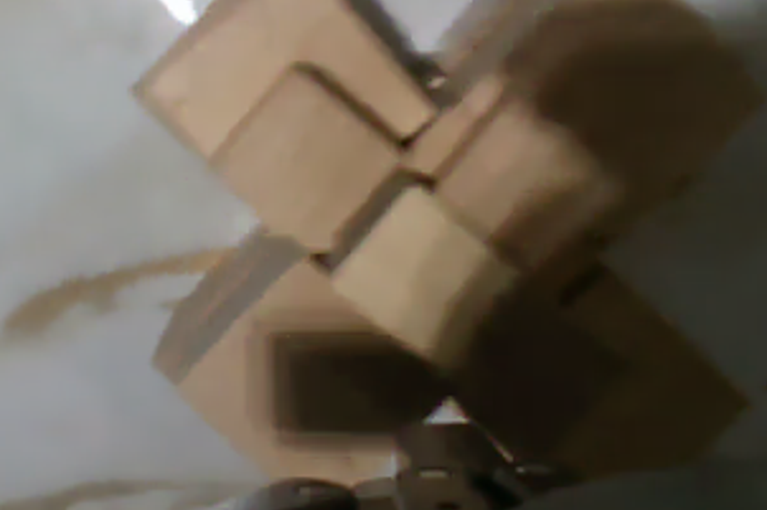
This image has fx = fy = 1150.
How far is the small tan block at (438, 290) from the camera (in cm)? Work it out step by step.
True size ~ 3.1 cm
Opposite edges: (370, 231), (477, 324)
Size in pixels = sqrt((477 - 370)**2 + (324 - 231)**2) = 142 px
Distance from the camera = focal length * true size / size in pixels = 1150 * 3.1 / 142 = 25.1 cm
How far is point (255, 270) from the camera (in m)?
0.311
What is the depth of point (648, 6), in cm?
26.2
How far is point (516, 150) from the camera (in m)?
0.267
